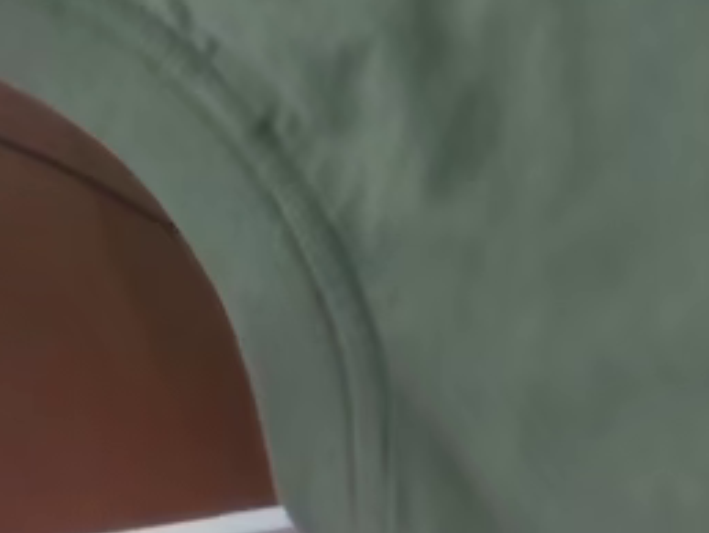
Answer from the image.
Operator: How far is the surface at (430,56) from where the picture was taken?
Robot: About 29.2cm
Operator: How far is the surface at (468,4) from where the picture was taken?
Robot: About 28.5cm
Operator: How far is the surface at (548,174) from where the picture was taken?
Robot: About 27.6cm
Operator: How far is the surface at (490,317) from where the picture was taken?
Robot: About 28.8cm
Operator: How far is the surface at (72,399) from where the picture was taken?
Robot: About 49.5cm
